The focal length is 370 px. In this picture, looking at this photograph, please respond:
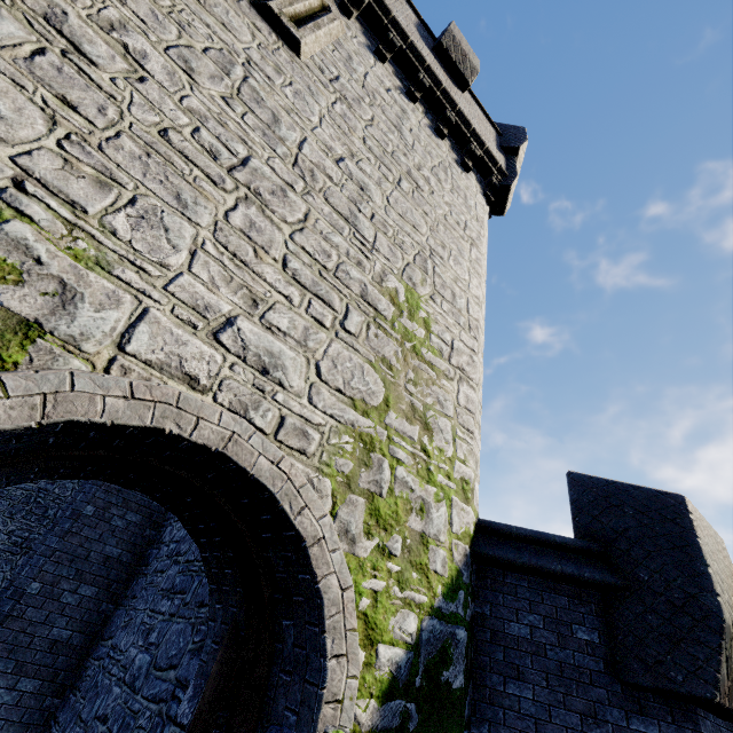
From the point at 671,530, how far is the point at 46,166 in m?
6.49

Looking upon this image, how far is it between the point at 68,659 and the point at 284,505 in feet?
26.6

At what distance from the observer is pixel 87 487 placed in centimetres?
826

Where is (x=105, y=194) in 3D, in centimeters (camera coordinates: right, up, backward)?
(-196, 130, -276)

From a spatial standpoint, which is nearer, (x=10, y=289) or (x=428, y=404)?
(x=10, y=289)

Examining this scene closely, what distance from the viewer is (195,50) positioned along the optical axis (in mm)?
4008

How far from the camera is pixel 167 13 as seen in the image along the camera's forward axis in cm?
393

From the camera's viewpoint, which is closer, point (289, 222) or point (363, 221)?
point (289, 222)

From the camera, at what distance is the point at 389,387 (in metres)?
4.16

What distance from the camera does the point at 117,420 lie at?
2.17m

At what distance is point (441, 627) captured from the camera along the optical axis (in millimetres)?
3410

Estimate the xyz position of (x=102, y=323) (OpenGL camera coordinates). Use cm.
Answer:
(-175, 28, -243)

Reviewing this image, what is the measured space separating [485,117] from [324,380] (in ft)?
37.5

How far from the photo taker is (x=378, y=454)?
367 centimetres

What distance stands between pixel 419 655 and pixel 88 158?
15.7 feet

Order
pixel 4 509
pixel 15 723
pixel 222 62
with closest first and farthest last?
pixel 222 62 → pixel 15 723 → pixel 4 509

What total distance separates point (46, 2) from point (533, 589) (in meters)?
7.18

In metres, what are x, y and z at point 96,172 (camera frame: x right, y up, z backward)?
(-2.04, 1.47, -2.77)

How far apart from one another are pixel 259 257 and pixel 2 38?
226 cm

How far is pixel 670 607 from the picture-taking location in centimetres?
360

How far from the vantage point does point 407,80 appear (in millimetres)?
8594

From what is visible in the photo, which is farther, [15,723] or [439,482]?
[15,723]

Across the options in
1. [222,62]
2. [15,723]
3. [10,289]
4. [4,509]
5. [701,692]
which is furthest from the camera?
[4,509]
